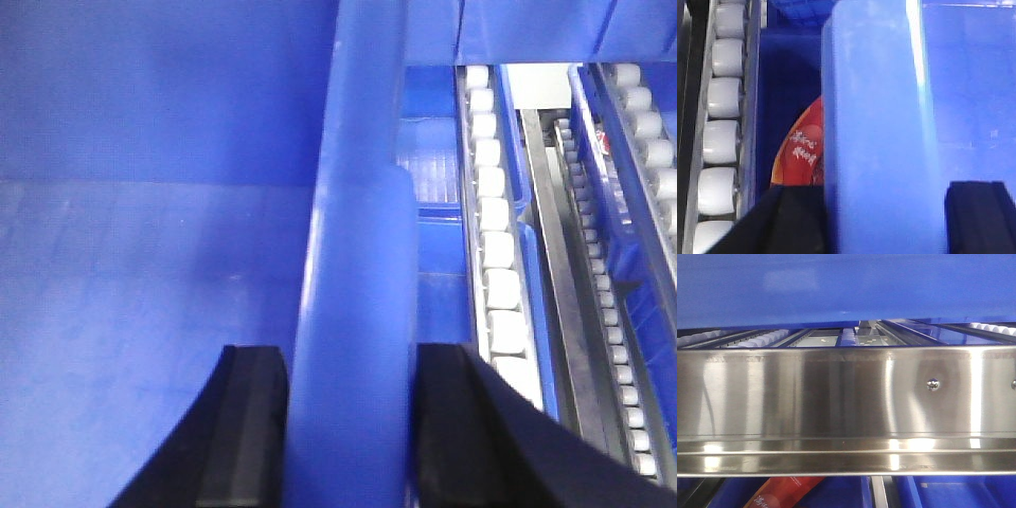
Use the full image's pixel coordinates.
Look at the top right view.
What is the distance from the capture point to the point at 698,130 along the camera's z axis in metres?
0.378

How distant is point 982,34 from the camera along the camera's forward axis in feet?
1.024

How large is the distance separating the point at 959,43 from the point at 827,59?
0.220 metres

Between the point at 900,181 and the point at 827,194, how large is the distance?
0.015 meters

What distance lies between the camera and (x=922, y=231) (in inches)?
3.58

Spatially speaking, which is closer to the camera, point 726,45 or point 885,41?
point 885,41

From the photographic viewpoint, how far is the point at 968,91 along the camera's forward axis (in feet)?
0.988

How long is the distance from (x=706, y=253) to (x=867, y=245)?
0.027m

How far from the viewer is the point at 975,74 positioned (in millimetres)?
304

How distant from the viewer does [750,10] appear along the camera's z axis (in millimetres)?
439

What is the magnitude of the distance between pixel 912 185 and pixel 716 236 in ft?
0.920

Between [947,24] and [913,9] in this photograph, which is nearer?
[913,9]

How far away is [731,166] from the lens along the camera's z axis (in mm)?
370

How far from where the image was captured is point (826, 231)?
9.2 centimetres

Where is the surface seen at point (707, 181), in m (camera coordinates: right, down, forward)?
(-0.096, 0.038, 0.363)

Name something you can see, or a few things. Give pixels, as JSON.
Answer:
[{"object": "red packet", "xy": [801, 148]}]

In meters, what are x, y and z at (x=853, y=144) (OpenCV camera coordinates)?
(0.001, 0.003, 0.096)

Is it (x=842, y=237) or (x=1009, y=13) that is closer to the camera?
(x=842, y=237)
